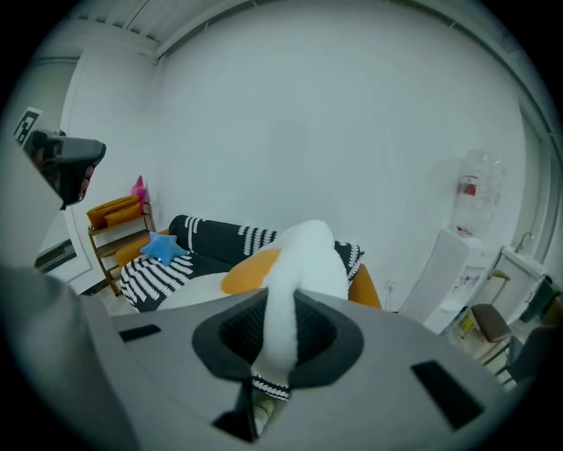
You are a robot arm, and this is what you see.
**Question:** what depth is the surface at <345, 197> at
**Answer:** 66.1 cm.

**Question:** Does the camera see the surface at <257, 169> at a greater distance than the surface at <178, 235>?
**Answer:** No.

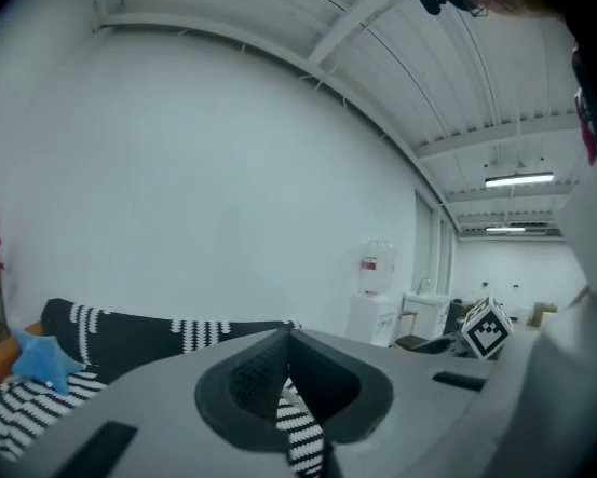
**Question:** what depth is the surface at <434, 246> at
**Answer:** 299.1 cm.

**Question:** Does the camera see the surface at <180, 283> at a greater distance than the surface at <398, 120>?
**Answer:** No.

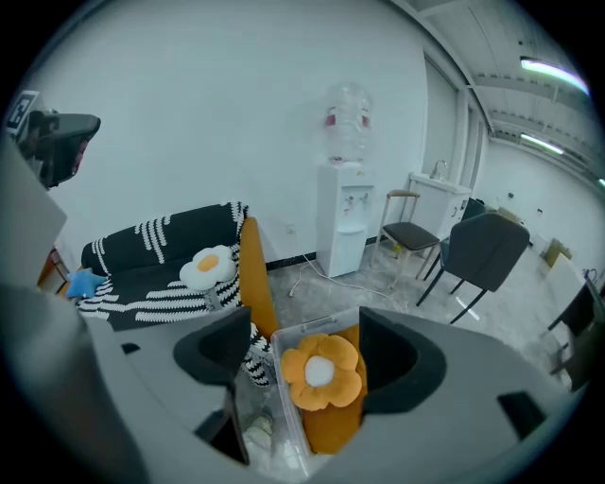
**Question:** what depth is the surface at <409, 161> at
**Answer:** 112.1 cm.

**Question:** Does the camera see the surface at <267, 135> at a greater distance than the surface at <300, 371>?
**Answer:** Yes.

